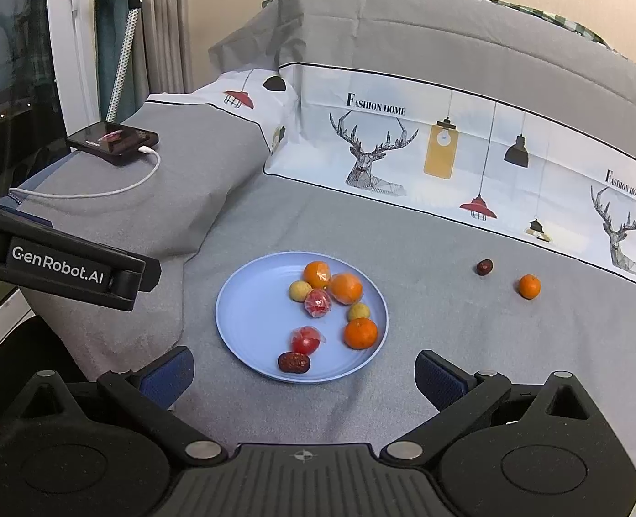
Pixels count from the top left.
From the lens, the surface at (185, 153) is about 0.449 m away.
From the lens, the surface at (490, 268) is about 0.487 m away.
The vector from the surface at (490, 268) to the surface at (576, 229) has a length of 0.331 m.
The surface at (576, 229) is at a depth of 0.593 m.
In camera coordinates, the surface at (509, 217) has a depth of 0.620 m.
